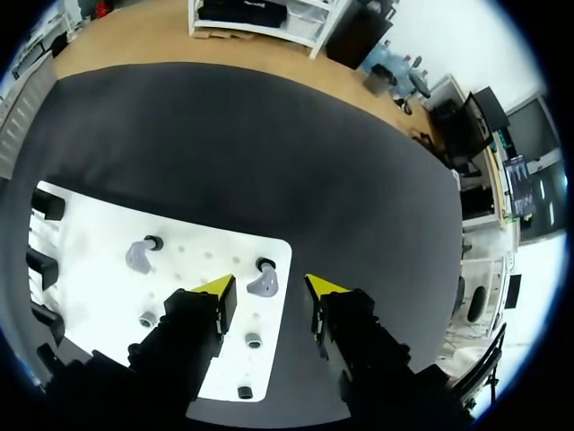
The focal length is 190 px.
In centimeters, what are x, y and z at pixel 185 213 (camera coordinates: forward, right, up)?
(13.2, -6.8, -0.3)

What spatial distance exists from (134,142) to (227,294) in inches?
6.01

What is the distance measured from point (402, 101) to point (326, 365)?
2.290m

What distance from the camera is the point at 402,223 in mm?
186

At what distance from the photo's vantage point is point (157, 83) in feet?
0.473

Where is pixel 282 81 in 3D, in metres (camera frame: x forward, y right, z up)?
(0.182, 0.008, 0.147)

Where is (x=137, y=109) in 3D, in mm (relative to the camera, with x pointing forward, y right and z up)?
(134, -140, 102)

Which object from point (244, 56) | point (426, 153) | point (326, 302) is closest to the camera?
point (326, 302)

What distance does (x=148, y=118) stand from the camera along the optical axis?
136 mm

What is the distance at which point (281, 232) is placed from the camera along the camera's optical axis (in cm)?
14.8

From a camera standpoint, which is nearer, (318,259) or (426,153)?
(318,259)

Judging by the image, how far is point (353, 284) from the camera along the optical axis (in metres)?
0.156

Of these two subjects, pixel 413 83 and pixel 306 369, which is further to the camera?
pixel 413 83

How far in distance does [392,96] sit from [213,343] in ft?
7.522

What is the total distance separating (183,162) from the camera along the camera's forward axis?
139 mm

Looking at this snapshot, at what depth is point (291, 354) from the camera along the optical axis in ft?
0.423

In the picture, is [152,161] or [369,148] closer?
[152,161]

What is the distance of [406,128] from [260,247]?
6.562 feet

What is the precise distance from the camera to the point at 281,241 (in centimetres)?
14.0

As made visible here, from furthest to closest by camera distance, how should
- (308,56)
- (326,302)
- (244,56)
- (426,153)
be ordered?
(308,56), (244,56), (426,153), (326,302)

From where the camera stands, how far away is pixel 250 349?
4.62 inches

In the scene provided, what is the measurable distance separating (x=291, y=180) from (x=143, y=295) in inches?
6.00

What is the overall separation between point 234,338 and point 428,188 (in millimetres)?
307
